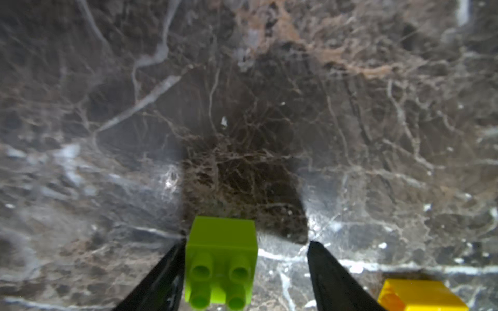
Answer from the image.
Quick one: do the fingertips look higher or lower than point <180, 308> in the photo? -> higher
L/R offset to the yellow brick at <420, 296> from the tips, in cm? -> 10.3 cm right
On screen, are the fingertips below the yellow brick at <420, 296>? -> no
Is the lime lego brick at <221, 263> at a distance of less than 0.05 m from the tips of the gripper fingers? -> yes
